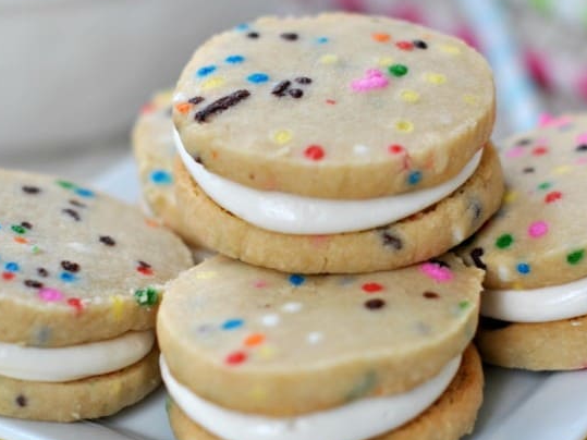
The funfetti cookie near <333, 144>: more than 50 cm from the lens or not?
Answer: No
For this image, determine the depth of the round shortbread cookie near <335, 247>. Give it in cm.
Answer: 34.4
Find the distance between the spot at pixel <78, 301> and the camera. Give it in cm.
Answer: 35.0
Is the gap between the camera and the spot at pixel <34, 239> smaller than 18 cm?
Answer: No
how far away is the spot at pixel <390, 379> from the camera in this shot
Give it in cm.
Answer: 33.2
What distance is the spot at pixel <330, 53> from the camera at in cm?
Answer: 36.6
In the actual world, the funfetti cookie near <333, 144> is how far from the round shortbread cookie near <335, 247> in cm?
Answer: 1.7
